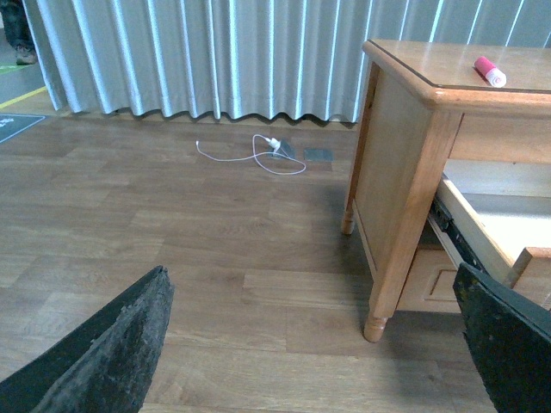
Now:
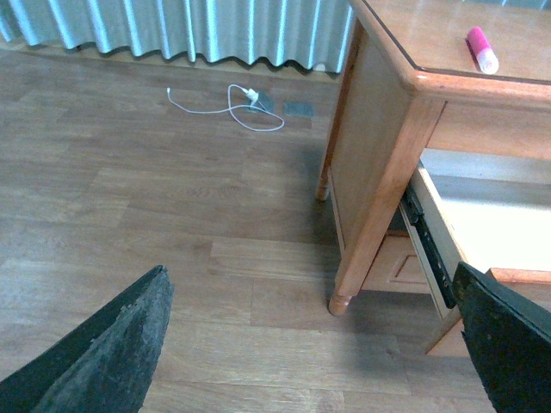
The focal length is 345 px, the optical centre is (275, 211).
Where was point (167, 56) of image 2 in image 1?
[194, 115]
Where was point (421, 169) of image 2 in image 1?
[446, 181]
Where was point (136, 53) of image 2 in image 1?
[166, 114]
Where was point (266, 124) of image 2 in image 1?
[289, 168]
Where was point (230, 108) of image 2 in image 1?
[254, 155]
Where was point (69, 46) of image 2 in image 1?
[107, 112]
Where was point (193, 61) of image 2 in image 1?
[218, 118]
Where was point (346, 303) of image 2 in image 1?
[382, 327]
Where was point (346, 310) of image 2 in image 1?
[382, 335]
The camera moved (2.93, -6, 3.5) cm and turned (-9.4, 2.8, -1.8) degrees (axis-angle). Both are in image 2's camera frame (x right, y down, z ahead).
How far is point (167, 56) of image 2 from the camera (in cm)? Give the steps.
Same point in image 1: (194, 115)
Lens distortion: small
With the camera's turn undone = (194, 115) rotated by (9.4, -2.8, 1.8) degrees = (174, 46)
Shift in y = 46 - 56 = -10 px
Pixels from centre = 46 - 211 = -165 px
Depth = (focal length · move down - pixels from centre · move ahead) / shift = (345 · (-6) - (-165) · 3.5) / (-10) = (-2070 - (-577.5)) / (-10) = -1492.5 / (-10) = 149.2 cm
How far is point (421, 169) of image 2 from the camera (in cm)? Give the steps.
Same point in image 1: (446, 181)
Lens distortion: small
With the camera's turn undone = (446, 181) rotated by (9.4, -2.8, 1.8) degrees = (431, 129)
Shift in y = 129 - 169 = -40 px
Pixels from centre = 129 - 211 = -82 px
Depth = (focal length · move down - pixels from centre · move ahead) / shift = (345 · (-6) - (-82) · 3.5) / (-40) = (-2070 - (-287)) / (-40) = -1783 / (-40) = 44.6 cm
